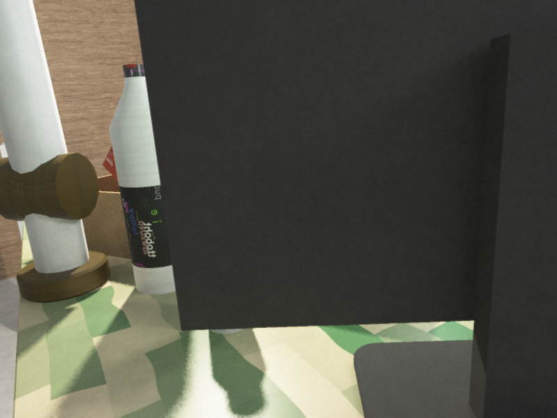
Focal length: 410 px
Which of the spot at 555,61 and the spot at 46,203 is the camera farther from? the spot at 46,203
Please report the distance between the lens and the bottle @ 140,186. 54.0 cm
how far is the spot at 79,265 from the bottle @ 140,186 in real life 17.6 cm
